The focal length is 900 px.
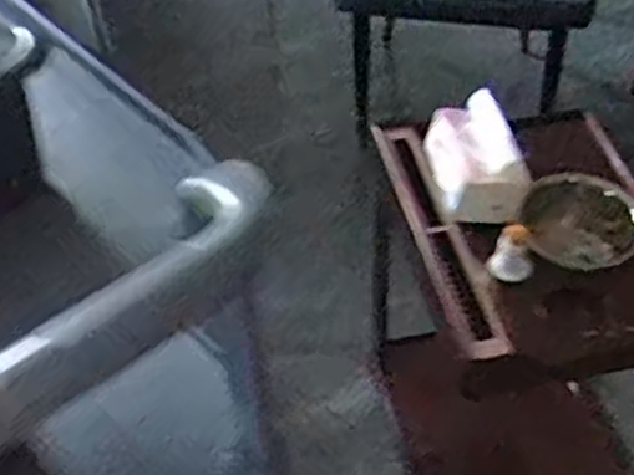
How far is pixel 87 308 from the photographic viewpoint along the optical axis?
0.579 meters

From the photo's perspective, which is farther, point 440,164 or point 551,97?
point 551,97

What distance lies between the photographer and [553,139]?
133.8cm

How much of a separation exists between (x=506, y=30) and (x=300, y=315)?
2.609 feet

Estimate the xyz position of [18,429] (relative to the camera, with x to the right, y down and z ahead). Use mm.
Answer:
(-344, 224, 1070)

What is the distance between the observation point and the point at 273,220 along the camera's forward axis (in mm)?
1764

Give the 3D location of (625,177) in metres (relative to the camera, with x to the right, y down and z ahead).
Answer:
(0.458, -0.091, 1.300)

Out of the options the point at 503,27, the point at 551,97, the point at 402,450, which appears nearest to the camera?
the point at 402,450

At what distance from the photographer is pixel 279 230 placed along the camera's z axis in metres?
1.768

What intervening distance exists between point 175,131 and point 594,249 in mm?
705

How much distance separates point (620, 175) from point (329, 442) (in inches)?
26.79

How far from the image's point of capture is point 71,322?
0.573 metres

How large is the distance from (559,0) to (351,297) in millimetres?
749

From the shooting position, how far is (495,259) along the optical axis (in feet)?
3.751

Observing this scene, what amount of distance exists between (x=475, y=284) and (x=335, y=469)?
577mm

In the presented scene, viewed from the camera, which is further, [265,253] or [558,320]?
[265,253]

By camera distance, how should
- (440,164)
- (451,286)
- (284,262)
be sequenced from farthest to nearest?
1. (284,262)
2. (440,164)
3. (451,286)

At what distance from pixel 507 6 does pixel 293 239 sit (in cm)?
69.1

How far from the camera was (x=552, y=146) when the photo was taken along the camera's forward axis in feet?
4.419

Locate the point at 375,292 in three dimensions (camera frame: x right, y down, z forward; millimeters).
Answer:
(113, 106, 1717)

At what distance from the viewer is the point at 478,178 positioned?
117.9 cm

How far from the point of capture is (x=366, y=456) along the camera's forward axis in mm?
1585
